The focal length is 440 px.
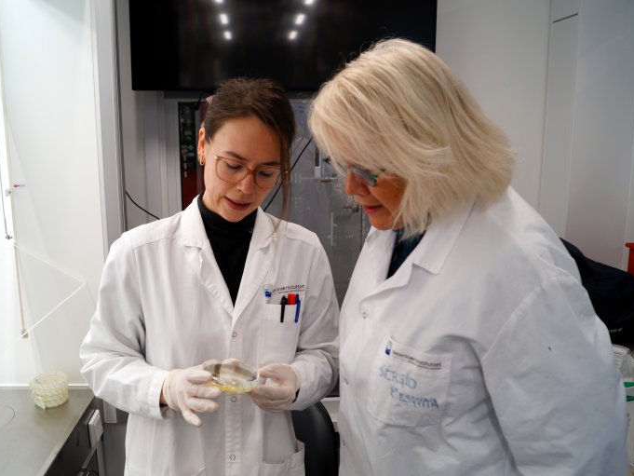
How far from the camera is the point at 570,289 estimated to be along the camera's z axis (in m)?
0.81

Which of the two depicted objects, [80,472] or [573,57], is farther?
[573,57]

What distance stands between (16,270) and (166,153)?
989 mm

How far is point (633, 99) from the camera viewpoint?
2.21m

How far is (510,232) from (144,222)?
1.98 meters

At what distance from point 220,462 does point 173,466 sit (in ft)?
0.39

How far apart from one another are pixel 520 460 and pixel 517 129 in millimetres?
1969

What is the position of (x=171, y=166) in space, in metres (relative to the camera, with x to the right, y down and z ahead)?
(-0.78, -0.39, 2.33)

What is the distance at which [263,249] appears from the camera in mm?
1189

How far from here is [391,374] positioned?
36.7 inches

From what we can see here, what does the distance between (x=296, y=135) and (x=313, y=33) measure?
3.84 feet

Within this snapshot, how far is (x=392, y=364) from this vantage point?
0.93 metres

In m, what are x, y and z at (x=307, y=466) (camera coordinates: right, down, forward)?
(-0.03, 0.70, 1.35)

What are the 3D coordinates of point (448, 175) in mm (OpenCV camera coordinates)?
(246, -117, 828)

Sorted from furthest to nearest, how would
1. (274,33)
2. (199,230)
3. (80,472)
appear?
(274,33)
(80,472)
(199,230)

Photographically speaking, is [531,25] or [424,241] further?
[531,25]

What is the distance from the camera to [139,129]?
2.24 metres

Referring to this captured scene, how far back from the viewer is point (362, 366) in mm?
1002

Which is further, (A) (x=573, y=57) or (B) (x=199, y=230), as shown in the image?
(A) (x=573, y=57)

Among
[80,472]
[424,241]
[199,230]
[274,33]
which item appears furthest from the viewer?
[274,33]

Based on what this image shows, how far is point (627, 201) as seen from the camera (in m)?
2.27

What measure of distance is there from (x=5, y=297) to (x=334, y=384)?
46.3 inches

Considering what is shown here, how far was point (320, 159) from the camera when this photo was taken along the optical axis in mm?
2336
